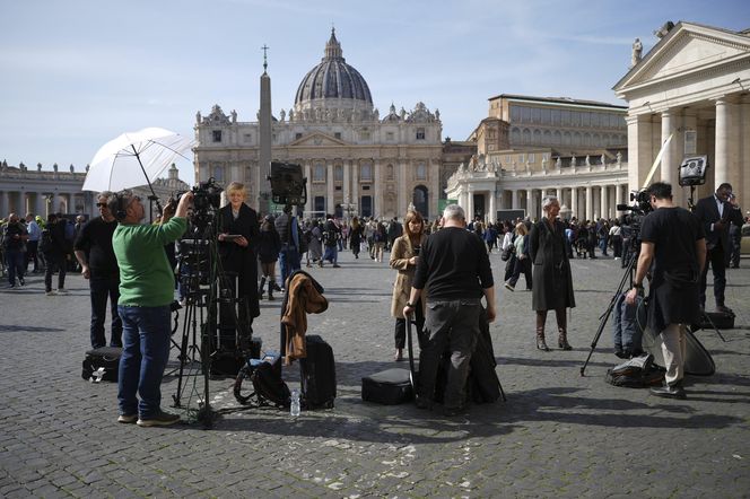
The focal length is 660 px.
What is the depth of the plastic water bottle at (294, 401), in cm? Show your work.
Edges: (295, 389), (295, 417)
Real size ≈ 22.3 cm
Size in pixels = 417 − 389 = 28 px
Distance = focal length × real size / size in pixels = 660 × 22.3 / 28 = 525.6 cm
